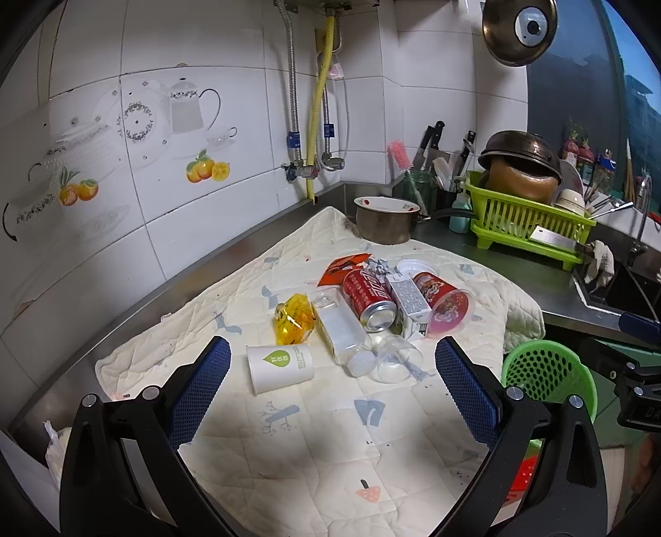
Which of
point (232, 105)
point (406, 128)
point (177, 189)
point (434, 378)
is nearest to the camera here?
point (434, 378)

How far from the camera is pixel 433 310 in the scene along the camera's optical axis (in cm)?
36.1

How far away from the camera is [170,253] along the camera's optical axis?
1.227ft

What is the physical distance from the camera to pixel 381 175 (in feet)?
2.561

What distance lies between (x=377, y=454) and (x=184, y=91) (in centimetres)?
60.4

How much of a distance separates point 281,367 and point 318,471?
143mm

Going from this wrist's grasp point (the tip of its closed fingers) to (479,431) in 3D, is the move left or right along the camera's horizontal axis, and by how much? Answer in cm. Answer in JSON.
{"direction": "right", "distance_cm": 5.0}

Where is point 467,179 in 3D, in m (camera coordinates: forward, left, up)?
(0.651, -0.401, 0.262)

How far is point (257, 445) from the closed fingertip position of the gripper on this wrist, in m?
0.244

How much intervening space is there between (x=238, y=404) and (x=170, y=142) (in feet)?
1.366

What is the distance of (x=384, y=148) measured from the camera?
28.54 inches

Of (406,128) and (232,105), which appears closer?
(232,105)

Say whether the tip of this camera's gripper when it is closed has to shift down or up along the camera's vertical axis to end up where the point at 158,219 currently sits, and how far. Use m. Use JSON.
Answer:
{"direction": "up", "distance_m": 0.112}

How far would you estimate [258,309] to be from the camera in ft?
1.564

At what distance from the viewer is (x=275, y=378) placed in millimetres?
300

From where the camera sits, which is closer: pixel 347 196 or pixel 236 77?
pixel 236 77

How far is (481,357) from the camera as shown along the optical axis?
0.341m

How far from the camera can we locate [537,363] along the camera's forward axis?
1.401 ft

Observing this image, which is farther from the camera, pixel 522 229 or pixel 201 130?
pixel 522 229

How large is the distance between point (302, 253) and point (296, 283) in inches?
4.81

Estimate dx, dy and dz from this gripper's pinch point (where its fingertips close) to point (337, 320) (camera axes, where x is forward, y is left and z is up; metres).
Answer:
(0.265, -0.007, -0.049)

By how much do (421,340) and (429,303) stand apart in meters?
0.064

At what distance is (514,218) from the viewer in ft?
1.806

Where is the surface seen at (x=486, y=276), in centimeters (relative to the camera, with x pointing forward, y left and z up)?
(52.2, -35.9, -2.3)

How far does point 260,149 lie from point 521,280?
27.43 inches

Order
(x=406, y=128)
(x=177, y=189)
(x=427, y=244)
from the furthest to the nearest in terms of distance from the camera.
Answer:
1. (x=406, y=128)
2. (x=427, y=244)
3. (x=177, y=189)

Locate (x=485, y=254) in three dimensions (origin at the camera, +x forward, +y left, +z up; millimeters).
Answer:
(625, -427, 35)
